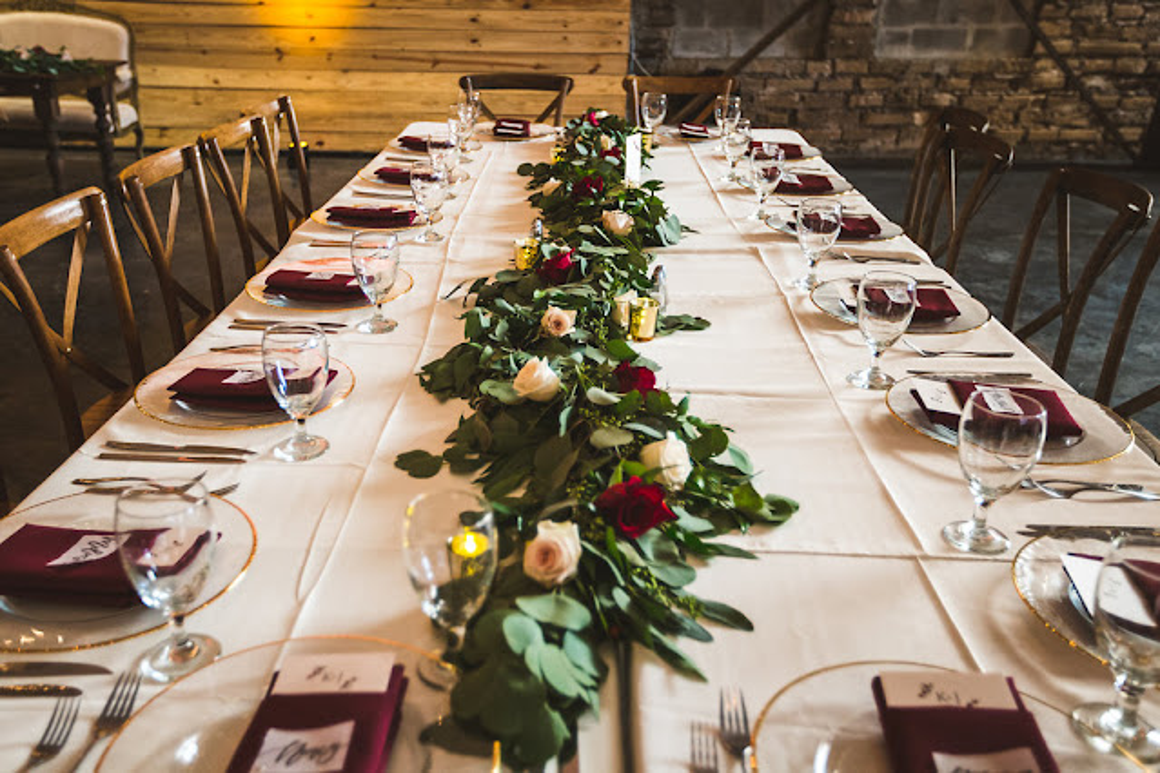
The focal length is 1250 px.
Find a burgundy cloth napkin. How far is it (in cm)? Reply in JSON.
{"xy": [226, 392], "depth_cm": 158.7}
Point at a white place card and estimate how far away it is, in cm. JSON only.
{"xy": [946, 690], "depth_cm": 110.5}
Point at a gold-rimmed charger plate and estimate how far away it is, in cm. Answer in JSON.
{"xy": [1055, 452], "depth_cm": 151.1}
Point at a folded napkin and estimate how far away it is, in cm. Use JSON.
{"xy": [1042, 394], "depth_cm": 160.8}
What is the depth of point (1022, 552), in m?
1.324
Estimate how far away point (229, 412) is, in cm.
158.9
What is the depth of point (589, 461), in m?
1.377
